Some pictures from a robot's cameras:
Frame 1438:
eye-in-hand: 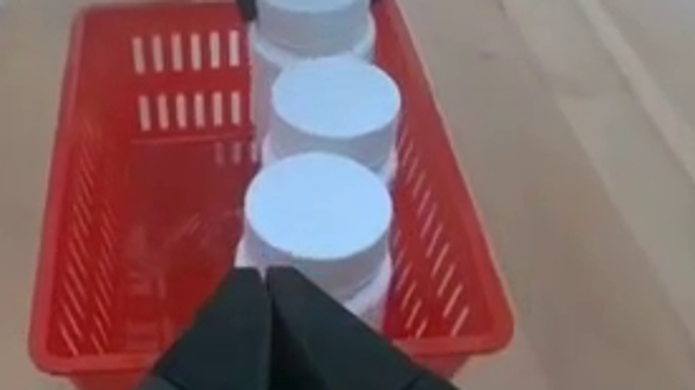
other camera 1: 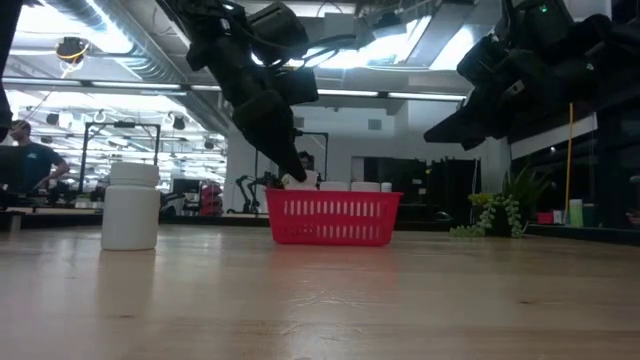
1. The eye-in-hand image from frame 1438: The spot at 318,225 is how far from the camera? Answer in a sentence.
Relative to the camera, the spot at 318,225 sits at a depth of 188 millimeters.
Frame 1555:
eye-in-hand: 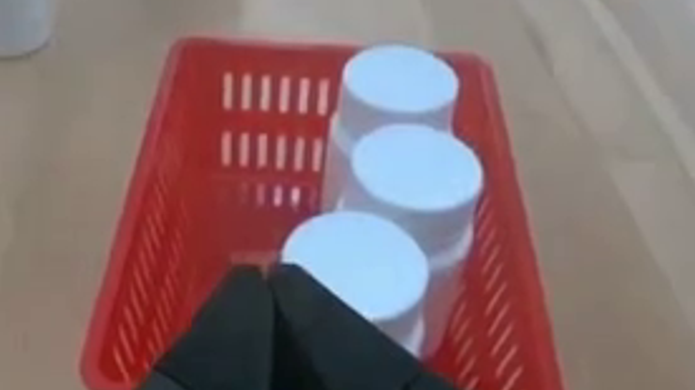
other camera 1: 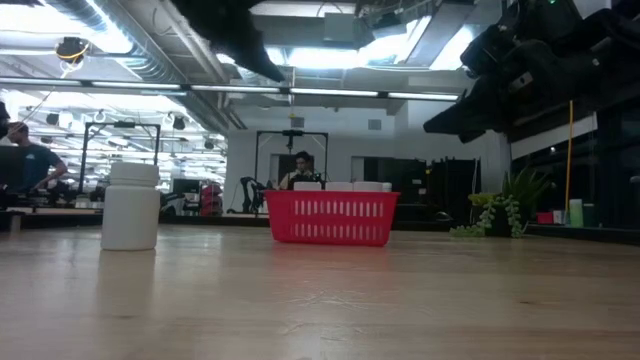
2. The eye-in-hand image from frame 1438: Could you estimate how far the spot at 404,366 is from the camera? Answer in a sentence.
The distance from the camera to the spot at 404,366 is 79 millimeters.
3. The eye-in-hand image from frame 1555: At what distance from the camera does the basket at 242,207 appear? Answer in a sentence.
The basket at 242,207 sits 308 millimeters from the camera.
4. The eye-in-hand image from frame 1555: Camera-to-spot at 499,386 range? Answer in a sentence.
In camera coordinates, the spot at 499,386 has a depth of 218 millimeters.
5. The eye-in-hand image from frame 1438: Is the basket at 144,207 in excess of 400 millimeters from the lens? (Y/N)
N
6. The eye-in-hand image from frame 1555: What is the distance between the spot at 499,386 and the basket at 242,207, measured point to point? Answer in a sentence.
The distance separating the spot at 499,386 and the basket at 242,207 is roughly 126 millimeters.
